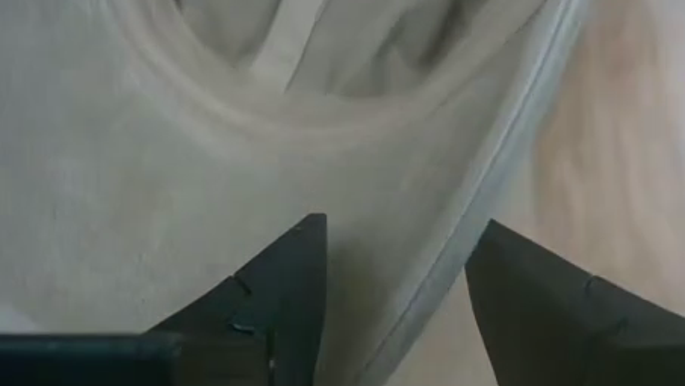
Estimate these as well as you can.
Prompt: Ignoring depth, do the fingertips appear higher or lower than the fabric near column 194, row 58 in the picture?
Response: lower

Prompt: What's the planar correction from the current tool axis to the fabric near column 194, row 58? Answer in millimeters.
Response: left 57, up 32

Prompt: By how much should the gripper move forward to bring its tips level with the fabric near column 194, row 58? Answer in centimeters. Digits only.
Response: 5

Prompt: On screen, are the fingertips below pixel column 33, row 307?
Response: no

